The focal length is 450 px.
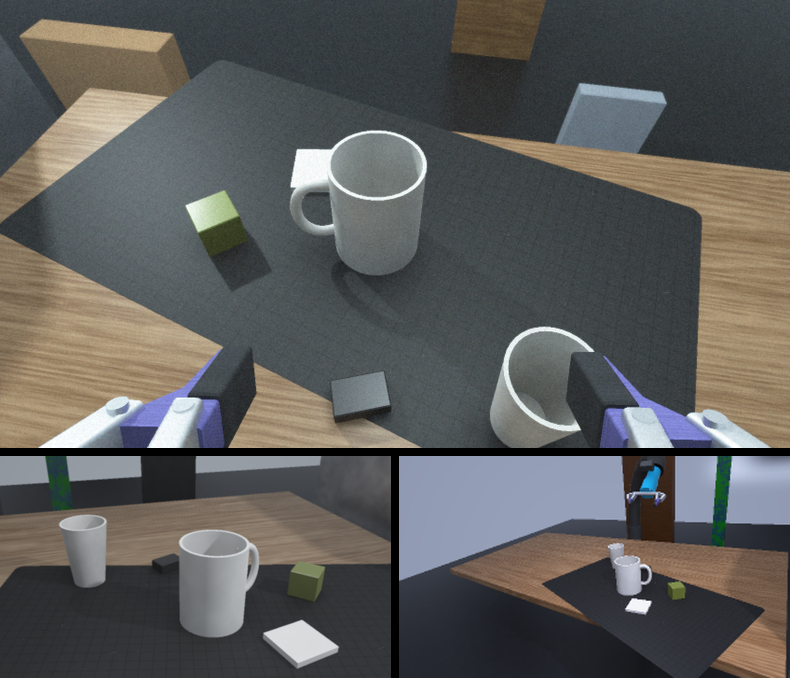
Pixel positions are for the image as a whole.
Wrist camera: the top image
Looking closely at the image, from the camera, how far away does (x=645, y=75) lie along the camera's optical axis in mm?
2316

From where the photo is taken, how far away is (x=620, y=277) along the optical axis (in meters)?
0.444

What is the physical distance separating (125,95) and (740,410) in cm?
75.6

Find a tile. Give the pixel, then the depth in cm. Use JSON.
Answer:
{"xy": [309, 166], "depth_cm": 51.7}

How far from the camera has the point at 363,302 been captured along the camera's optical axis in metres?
0.417

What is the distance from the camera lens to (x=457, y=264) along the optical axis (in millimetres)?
448

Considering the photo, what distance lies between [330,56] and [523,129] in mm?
1065

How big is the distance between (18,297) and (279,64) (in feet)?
6.804

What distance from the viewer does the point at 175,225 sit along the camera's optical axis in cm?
46.8

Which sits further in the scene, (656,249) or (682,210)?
(682,210)

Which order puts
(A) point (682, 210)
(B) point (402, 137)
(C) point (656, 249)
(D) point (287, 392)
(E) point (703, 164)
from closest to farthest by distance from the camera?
1. (D) point (287, 392)
2. (B) point (402, 137)
3. (C) point (656, 249)
4. (A) point (682, 210)
5. (E) point (703, 164)

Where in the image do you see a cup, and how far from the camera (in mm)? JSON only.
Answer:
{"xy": [536, 389], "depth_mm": 354}

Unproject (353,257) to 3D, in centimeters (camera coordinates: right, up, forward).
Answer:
(-4.0, -3.1, 42.3)

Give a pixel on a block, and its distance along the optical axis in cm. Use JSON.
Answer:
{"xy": [359, 397], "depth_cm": 34.7}

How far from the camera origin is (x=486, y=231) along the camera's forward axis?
0.476 meters

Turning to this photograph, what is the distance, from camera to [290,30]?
2.494m

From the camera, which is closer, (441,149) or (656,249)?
(656,249)

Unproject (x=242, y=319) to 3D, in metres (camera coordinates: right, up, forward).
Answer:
(-0.137, -0.086, 0.403)

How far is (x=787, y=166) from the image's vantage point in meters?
1.913

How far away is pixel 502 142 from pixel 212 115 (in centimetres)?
37.5

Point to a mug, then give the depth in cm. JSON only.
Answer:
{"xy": [370, 221], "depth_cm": 37.2}
